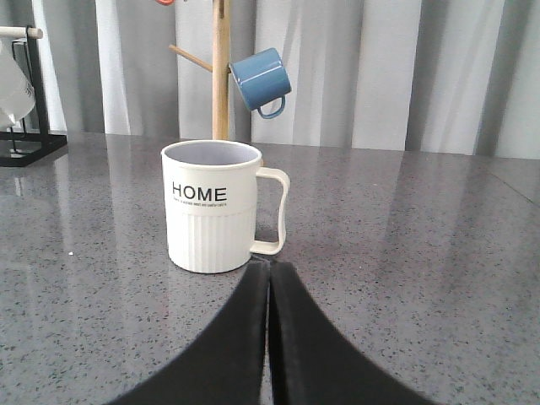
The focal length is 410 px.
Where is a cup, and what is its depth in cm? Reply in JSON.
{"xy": [211, 176], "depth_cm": 31.4}
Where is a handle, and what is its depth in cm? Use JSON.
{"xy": [265, 248], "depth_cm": 37.1}
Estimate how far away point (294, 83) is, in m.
0.709
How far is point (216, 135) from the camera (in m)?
0.608
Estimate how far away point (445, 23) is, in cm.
66.7
